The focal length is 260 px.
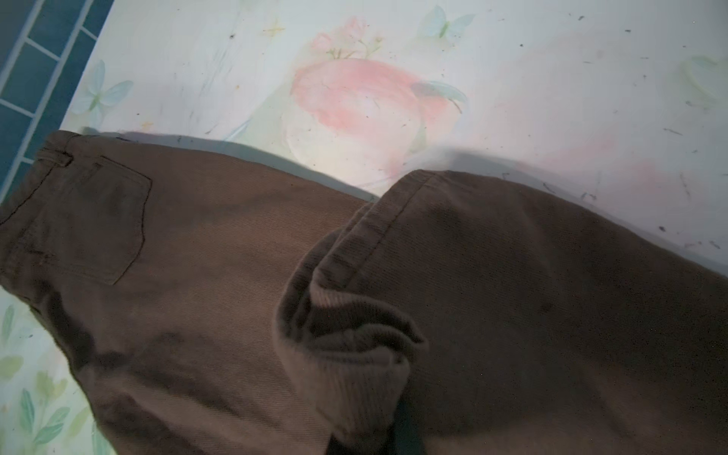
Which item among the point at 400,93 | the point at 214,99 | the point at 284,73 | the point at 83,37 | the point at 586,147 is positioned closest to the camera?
the point at 586,147

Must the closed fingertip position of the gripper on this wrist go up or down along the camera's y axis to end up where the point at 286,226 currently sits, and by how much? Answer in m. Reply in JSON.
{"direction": "up", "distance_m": 0.059}

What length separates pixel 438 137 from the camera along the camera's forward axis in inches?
8.76

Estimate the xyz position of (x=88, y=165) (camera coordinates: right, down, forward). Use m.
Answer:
(-0.330, -0.080, 0.300)

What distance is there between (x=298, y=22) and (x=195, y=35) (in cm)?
15.6

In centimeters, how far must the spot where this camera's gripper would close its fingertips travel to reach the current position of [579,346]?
14.0

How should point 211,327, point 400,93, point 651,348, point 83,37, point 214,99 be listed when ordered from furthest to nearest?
1. point 83,37
2. point 214,99
3. point 400,93
4. point 211,327
5. point 651,348

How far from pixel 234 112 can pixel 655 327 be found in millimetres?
395

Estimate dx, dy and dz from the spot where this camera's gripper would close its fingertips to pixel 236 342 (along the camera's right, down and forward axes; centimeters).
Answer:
(-10.7, 2.8, 11.1)

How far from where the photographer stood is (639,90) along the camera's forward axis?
18.9 cm

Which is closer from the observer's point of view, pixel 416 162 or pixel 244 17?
pixel 416 162

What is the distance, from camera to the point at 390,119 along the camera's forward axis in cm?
23.8

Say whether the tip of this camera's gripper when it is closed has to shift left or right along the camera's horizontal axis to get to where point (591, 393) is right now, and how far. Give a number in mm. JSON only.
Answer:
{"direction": "right", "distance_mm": 129}

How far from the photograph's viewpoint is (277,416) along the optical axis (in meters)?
0.178

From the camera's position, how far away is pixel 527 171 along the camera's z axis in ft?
0.652

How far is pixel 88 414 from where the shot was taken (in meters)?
0.262

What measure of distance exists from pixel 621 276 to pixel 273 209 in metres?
0.252

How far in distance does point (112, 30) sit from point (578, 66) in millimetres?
609

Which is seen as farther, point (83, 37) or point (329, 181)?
point (83, 37)

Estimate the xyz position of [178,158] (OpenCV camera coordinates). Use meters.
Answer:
(-0.203, -0.078, 0.270)

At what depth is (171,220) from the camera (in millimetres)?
251

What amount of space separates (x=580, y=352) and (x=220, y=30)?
18.72 inches

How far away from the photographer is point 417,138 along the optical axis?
22.7cm

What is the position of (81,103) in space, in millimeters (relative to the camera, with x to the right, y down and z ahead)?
(-420, -184, 374)

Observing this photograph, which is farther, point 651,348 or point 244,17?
point 244,17

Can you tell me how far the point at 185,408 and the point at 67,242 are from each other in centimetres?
23.6

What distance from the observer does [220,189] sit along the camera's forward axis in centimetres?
24.8
